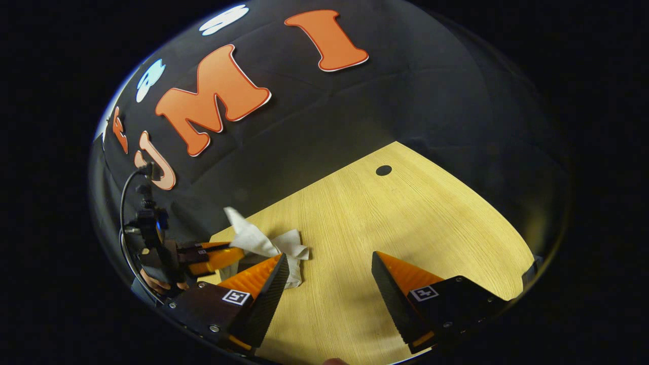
Between point (228, 169) and point (381, 266), the greater distance from the camera belongs to point (228, 169).
Out of point (292, 75) and point (288, 237), the one further from the camera is point (288, 237).
Between point (394, 263) and point (328, 283), the more distant from the lens is point (328, 283).
Point (191, 170) has a depth from the camera of 51.7 cm.
Point (288, 237) and point (328, 283) are 22.7 cm apart.
